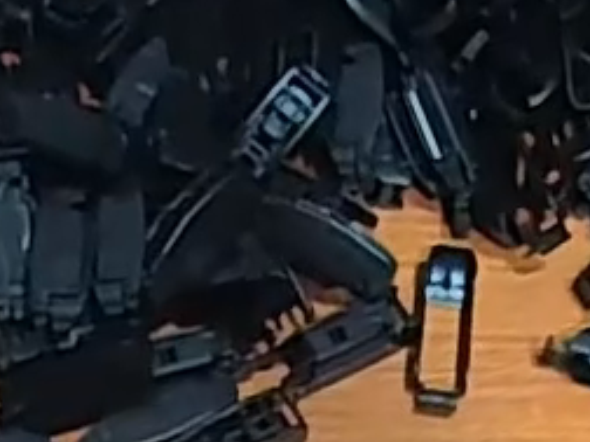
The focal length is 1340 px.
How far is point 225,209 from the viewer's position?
16.72 inches

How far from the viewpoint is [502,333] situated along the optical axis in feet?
1.411

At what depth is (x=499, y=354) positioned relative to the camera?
426mm

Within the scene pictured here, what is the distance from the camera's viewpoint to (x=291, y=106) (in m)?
0.428

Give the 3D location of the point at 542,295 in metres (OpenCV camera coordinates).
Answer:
(0.082, 0.025, 0.440)

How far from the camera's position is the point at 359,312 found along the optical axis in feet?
1.358

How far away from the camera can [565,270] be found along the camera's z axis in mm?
444

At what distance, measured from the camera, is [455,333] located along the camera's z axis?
1.400 feet

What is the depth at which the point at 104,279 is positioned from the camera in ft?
1.313

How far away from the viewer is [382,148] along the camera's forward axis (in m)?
0.444
